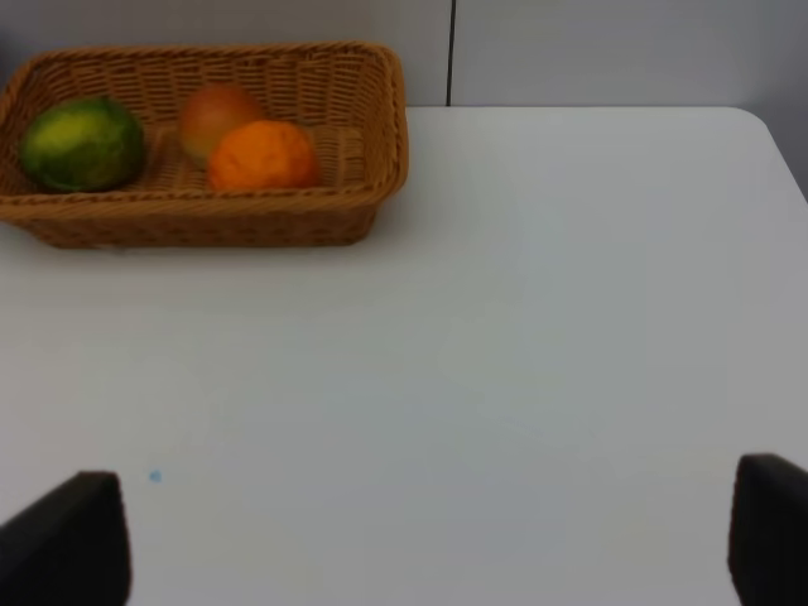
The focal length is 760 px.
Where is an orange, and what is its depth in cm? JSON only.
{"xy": [265, 154], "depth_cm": 49.6}
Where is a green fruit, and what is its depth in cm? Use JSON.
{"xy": [85, 145], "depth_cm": 51.6}
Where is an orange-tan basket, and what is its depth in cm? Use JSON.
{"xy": [341, 89], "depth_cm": 61.0}
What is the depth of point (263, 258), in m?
0.538
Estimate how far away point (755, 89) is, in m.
0.641
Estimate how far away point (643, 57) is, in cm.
61.9
